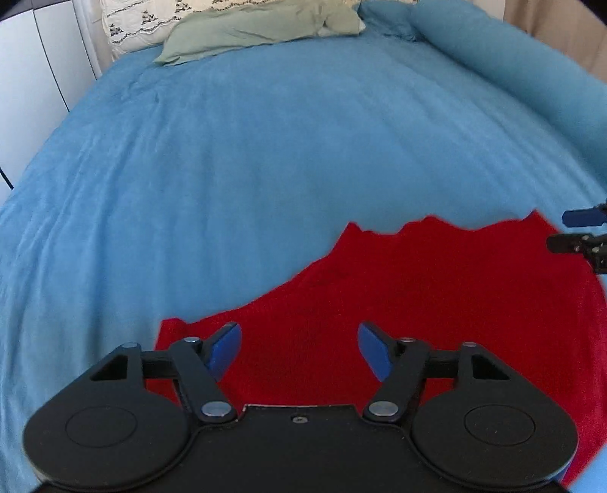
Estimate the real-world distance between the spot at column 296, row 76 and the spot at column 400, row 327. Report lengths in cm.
About 48.3 cm
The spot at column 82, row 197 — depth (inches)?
About 11.1 in
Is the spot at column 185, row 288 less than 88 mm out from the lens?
No
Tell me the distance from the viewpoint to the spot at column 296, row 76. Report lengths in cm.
About 44.7 cm
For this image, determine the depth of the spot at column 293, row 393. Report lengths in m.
About 0.163 m
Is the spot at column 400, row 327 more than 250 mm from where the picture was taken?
No
